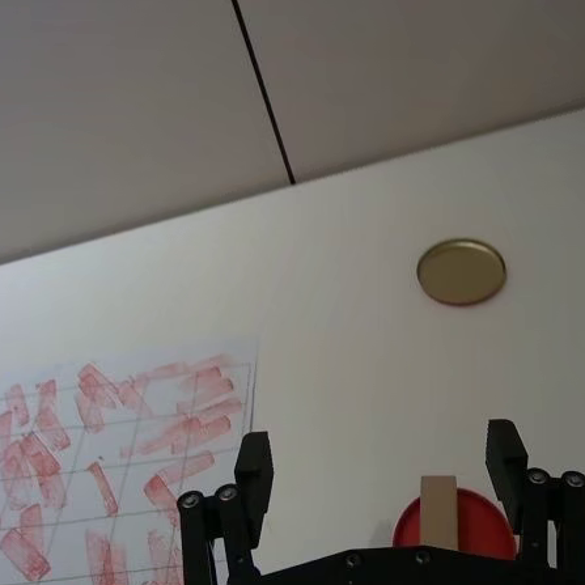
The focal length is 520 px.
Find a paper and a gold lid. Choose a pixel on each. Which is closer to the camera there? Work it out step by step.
Paper: pixel (66, 534), depth ≈ 30.9 cm
Gold lid: pixel (461, 270), depth ≈ 38.9 cm
Comparison: 30.9 < 38.9
Closer to the camera: paper
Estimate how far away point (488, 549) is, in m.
0.27
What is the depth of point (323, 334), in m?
0.37
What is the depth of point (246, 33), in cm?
39.1
